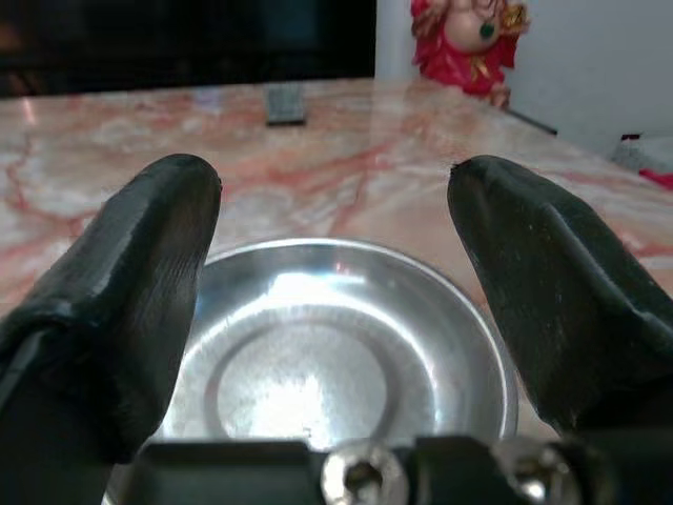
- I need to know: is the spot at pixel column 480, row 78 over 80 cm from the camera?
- Yes
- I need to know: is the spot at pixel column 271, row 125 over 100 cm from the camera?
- No
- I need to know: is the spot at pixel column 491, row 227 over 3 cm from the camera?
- Yes
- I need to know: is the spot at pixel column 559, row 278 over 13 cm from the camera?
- No
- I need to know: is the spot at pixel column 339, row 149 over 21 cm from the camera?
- Yes
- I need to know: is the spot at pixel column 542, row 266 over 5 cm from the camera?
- Yes
